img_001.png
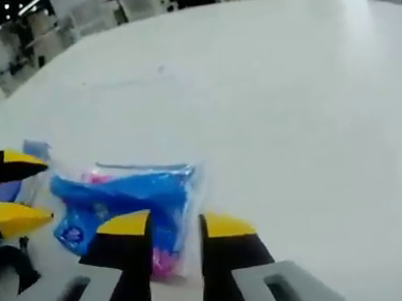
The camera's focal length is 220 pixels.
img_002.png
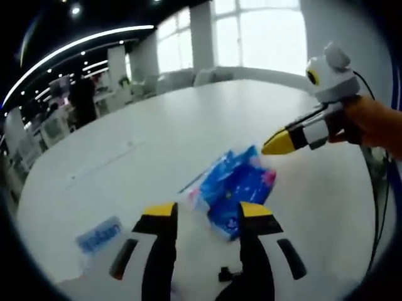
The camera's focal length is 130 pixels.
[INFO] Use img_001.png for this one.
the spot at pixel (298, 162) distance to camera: 18.9 cm
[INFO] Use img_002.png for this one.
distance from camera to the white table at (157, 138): 33.7 cm
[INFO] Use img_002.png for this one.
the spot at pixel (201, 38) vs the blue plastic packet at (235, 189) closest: the blue plastic packet at (235, 189)
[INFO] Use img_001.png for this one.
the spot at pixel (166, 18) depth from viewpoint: 72.3 cm
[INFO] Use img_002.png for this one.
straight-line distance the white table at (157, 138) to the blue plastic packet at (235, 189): 24.9 cm
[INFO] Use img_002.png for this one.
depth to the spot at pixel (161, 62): 341.4 cm
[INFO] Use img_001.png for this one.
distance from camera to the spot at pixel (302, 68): 29.1 cm
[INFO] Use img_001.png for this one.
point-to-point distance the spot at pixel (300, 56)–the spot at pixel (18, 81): 561.0 cm
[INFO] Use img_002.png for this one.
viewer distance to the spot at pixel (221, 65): 228.0 cm
